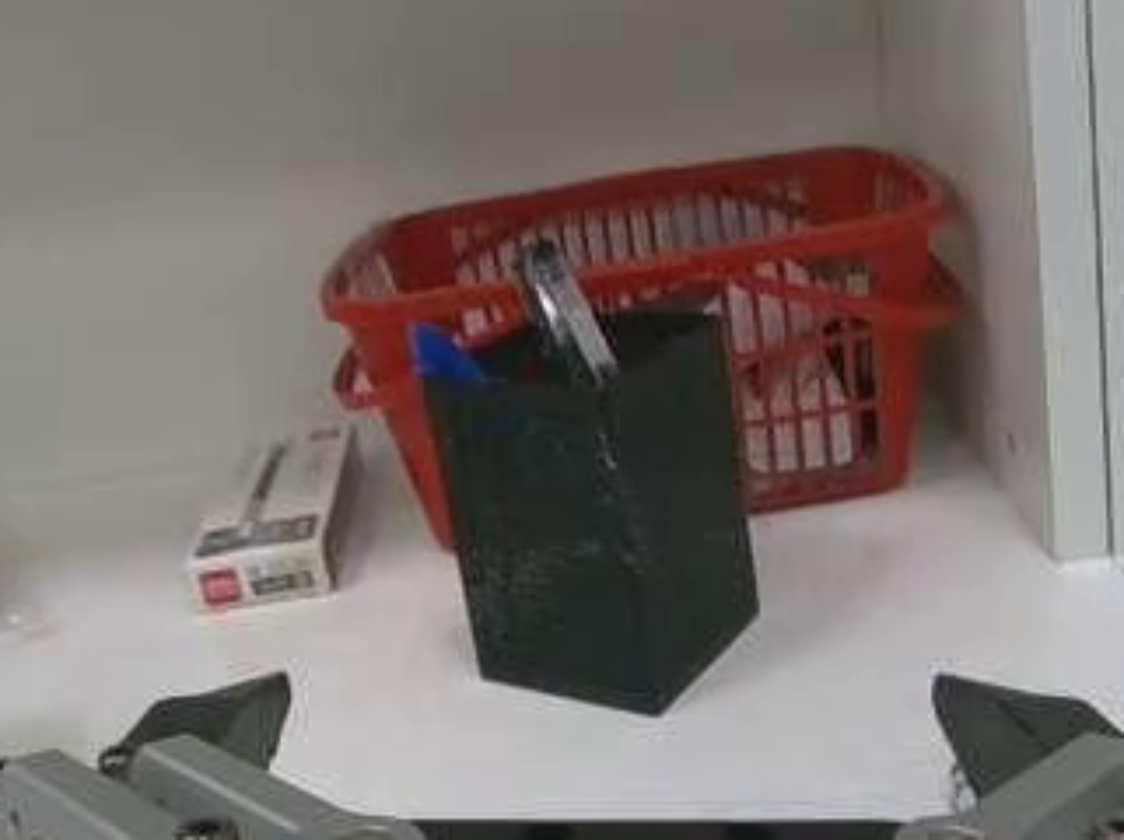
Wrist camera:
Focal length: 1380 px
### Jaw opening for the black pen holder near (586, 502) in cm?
9.4 centimeters

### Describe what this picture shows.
A dark holder with a few items in it stands on a white shelf in front of a red plastic basket, with a small white box to the left and gripper jaws at the bottom edge.

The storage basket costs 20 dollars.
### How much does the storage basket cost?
The storage basket costs 20 dollars.

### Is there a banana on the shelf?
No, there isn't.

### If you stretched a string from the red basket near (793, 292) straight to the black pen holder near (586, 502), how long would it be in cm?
13.4 centimeters

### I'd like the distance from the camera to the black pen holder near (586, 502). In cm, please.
41.0 centimeters

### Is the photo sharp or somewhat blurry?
Somewhat blurry.

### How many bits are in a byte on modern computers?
Eight bits.

